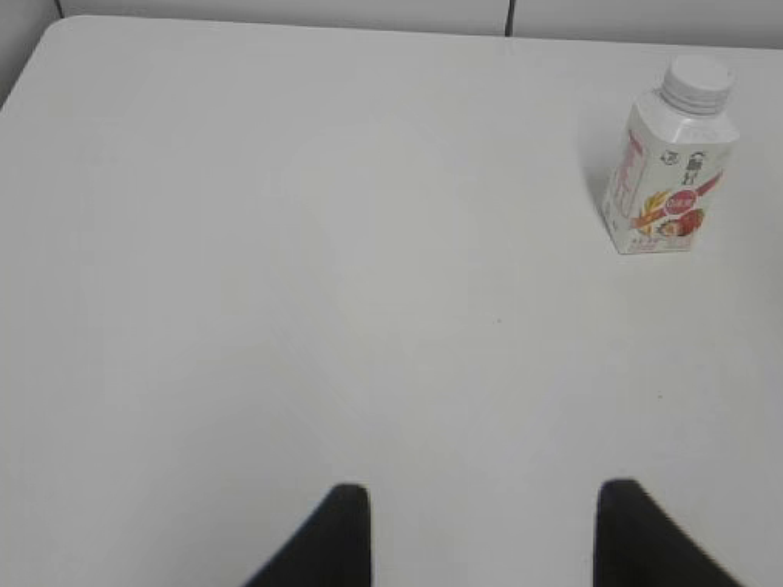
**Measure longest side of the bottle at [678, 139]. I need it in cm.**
About 12.7cm.

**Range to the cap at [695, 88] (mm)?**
About 415mm.

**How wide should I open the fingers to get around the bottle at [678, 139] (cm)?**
About 6.1cm.

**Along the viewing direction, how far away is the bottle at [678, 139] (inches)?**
About 16.9in.

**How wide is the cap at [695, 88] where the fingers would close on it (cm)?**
About 3.6cm.

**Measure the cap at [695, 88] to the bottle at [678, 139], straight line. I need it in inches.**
About 1.1in.

